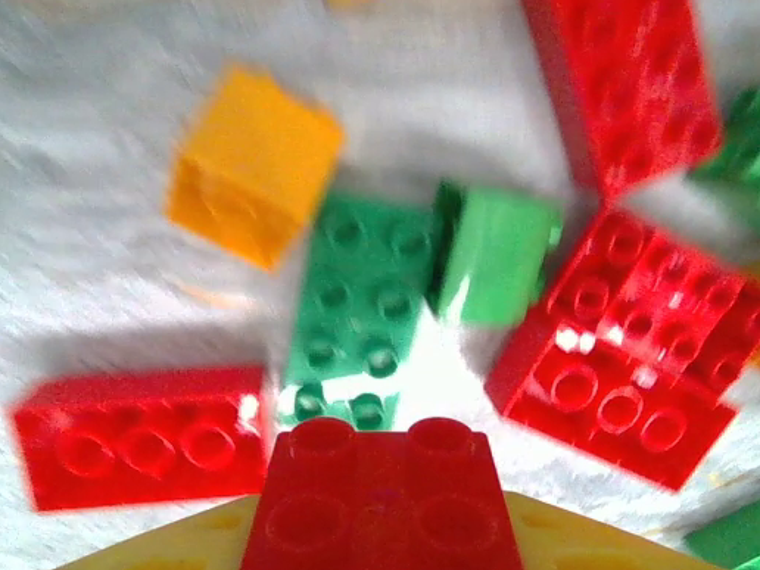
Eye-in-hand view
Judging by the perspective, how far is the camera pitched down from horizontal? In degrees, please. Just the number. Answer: 73
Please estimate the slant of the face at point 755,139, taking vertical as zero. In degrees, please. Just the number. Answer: 0
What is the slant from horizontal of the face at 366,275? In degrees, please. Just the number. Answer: 3
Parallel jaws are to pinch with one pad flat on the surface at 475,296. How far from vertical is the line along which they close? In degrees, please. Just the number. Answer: 11
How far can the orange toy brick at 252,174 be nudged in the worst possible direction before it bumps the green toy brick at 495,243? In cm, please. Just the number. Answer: 2.8
